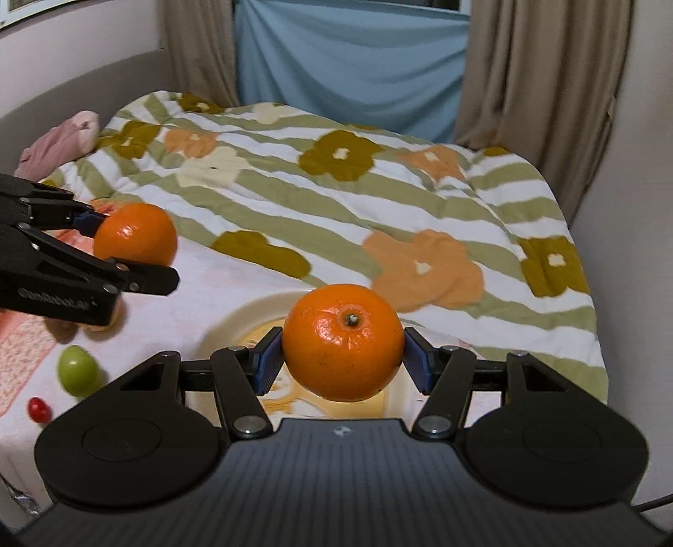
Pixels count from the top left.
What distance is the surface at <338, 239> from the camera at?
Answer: Approx. 69 cm
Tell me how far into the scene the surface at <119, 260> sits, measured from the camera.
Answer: Approx. 14 cm
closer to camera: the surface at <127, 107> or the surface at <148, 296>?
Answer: The surface at <148, 296>
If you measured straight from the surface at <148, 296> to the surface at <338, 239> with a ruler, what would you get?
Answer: Approx. 44 cm
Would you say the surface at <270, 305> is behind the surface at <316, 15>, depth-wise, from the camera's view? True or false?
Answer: False
